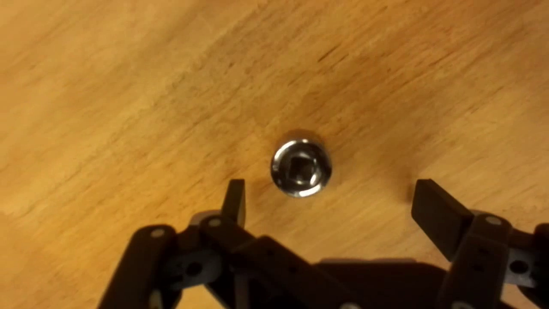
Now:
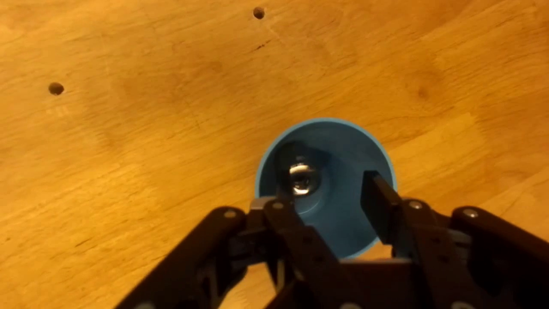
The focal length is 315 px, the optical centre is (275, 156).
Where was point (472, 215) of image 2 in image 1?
on the gripper
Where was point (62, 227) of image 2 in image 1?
[296, 36]
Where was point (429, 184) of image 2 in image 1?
out of view
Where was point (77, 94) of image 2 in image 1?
out of view
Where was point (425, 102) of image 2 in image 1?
out of view
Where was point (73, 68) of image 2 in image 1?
out of view
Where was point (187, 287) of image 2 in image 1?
on the gripper
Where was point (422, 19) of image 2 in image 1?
out of view
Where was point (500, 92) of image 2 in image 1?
out of view
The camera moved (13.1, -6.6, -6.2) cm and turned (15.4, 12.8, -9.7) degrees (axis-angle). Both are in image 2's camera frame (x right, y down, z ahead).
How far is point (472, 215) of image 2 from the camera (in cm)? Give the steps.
In image 1: it moves with the camera, so can't triangulate
Depth by eye ≈ 11.6 cm
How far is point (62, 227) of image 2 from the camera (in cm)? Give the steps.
In image 1: (296, 36)
Lens distortion: small
With the camera's turn undone = (296, 36) rotated by (-15.4, -12.8, 9.7) degrees = (238, 125)
Shift in x = 238 - 62 = 176 px
Pixels from centre = 238 - 275 = -37 px
Depth = (focal length × move right - pixels from centre × move ahead) / shift = (315 × 13.1 - (-37) × (-6.2)) / 176 = (4126.5 - 229.4) / 176 = 3897.1 / 176 = 22.1 cm
